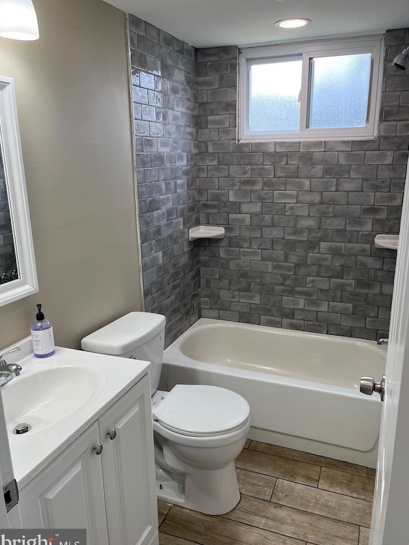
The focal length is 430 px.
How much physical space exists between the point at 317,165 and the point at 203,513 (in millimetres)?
2183

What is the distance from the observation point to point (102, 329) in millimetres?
2090

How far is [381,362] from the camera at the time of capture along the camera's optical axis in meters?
2.83

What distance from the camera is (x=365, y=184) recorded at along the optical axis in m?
2.79

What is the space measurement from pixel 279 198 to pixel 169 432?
1.78m

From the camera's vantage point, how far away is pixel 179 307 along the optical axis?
305 centimetres

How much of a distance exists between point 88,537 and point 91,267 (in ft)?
3.75

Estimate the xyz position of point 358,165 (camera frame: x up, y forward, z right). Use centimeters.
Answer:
(69, 279, 100)

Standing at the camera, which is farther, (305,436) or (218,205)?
(218,205)

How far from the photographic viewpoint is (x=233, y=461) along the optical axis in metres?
2.12

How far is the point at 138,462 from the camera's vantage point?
1.62 meters

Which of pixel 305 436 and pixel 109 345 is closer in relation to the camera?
pixel 109 345

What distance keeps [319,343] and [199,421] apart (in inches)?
55.2

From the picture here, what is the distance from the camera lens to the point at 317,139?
2860 millimetres

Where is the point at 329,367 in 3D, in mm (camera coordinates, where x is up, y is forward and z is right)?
(-676, 3069, 895)

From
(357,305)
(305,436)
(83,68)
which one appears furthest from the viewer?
(357,305)

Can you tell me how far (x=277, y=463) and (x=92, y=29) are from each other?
94.7 inches

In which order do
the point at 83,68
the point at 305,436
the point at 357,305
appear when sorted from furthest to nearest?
the point at 357,305 > the point at 305,436 > the point at 83,68

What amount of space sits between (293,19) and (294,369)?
88.2 inches

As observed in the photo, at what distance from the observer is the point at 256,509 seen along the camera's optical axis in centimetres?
209

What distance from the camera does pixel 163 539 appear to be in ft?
6.39

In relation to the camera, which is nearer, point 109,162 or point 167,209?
point 109,162

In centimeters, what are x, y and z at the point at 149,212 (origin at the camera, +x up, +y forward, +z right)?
(35, 254, -32)
